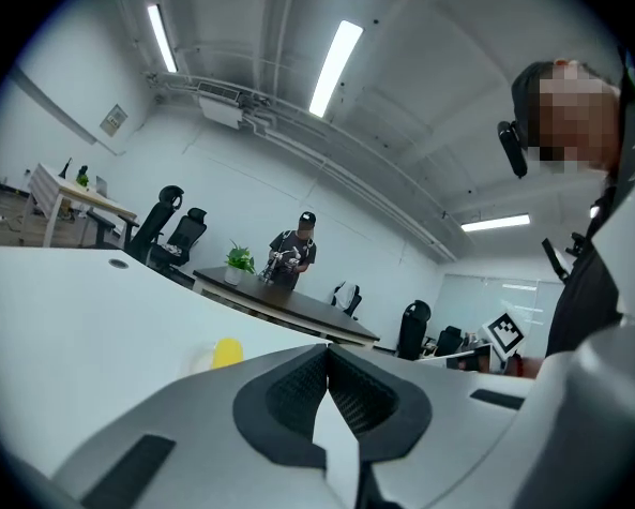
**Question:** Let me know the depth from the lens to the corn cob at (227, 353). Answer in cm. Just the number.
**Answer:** 22.4

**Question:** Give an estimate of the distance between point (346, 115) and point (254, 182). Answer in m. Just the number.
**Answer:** 2.063

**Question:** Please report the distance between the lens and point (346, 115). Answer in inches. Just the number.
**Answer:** 93.1

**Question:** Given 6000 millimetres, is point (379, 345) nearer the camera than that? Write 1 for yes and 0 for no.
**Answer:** 1

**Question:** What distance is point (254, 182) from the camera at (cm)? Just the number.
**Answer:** 276.4

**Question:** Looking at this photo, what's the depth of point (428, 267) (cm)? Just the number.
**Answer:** 359.7

